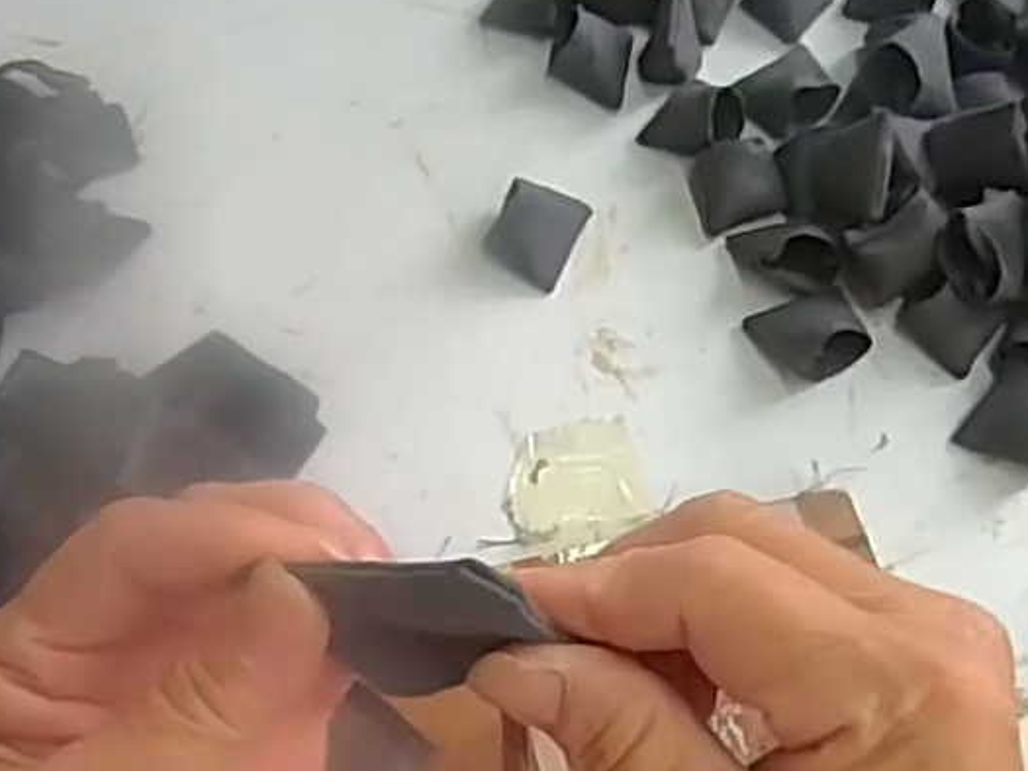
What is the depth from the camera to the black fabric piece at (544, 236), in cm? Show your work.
Edges: (557, 190), (514, 276)
Actual span across the view ≈ 4.0 cm
Span in the image = √((557 - 514)² + (276 - 190)²) = 96 px
Focal length ≈ 1190 px
Depth = focal length × actual span / span in the image = 1190 × 4.0 / 96 = 49.6 cm
